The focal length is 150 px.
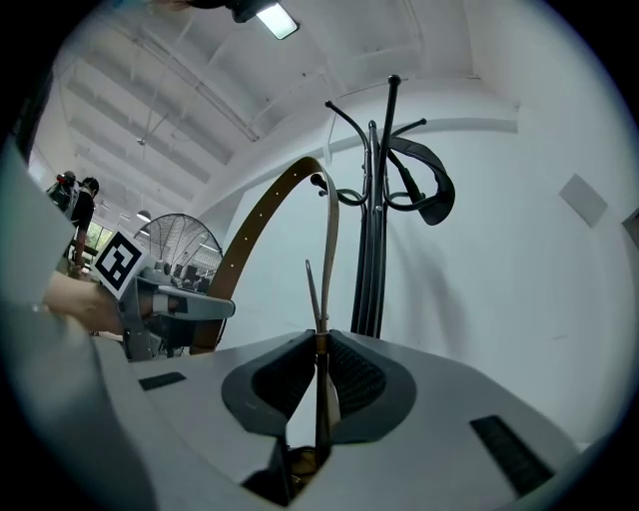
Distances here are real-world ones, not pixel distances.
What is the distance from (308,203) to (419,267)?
0.67 meters

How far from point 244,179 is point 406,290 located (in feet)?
6.30

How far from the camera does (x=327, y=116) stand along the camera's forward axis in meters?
1.18

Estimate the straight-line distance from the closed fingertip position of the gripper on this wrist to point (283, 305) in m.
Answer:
0.61

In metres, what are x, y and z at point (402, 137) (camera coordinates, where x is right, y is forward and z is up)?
(0.488, 0.702, 0.707)

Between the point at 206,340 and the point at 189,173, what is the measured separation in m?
4.80

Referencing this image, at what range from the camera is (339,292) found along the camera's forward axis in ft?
1.83

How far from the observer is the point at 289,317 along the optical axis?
626mm

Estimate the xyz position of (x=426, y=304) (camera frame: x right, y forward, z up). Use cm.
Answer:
(32.6, 39.9, -15.4)

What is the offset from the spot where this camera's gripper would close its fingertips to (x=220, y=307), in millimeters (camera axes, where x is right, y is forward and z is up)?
(-118, 54, -12)

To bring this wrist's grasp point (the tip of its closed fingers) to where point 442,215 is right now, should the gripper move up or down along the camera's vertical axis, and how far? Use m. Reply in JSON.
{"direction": "up", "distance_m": 0.126}

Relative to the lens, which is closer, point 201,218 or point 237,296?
point 237,296

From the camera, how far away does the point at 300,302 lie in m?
0.63

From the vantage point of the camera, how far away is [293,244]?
783mm

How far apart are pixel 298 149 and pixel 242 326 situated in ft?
4.59

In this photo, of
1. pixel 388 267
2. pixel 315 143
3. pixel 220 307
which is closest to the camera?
pixel 220 307

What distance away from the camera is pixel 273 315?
673 millimetres

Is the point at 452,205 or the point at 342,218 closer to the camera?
the point at 452,205

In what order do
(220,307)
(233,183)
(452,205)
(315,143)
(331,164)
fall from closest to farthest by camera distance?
(220,307)
(452,205)
(331,164)
(315,143)
(233,183)

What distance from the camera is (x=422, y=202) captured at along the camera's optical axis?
0.769 ft

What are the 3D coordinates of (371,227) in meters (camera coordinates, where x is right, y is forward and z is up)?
(0.092, 0.265, 0.051)

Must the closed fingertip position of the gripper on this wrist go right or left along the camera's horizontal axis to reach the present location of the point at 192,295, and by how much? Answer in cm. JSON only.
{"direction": "left", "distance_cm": 14.3}

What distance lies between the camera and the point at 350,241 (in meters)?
0.62

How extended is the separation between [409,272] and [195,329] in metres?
0.56

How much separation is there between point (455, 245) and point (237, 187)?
201.3cm

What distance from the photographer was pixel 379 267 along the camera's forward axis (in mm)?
240

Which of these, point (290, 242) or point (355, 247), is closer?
point (355, 247)
